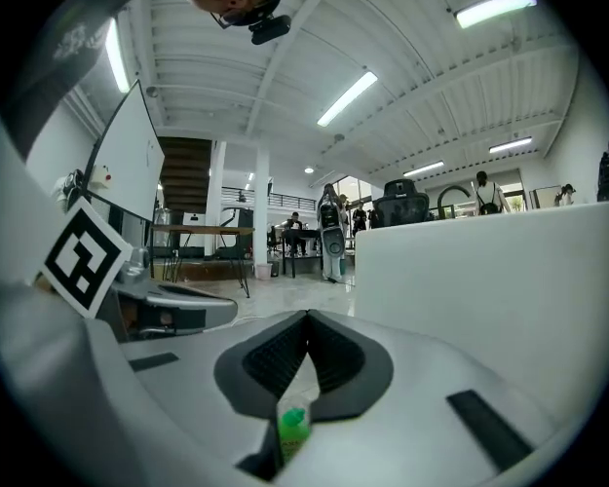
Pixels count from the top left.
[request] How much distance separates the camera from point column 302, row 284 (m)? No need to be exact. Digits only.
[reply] 2.1
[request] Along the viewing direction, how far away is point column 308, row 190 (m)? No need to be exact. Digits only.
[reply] 7.0
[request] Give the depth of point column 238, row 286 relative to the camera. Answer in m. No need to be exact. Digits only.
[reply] 1.9
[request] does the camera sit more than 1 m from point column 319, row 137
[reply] yes
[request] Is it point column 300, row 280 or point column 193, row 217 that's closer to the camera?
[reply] point column 300, row 280
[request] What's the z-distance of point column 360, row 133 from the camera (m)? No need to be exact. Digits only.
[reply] 2.4
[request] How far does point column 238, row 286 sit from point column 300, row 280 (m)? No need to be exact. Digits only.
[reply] 1.0
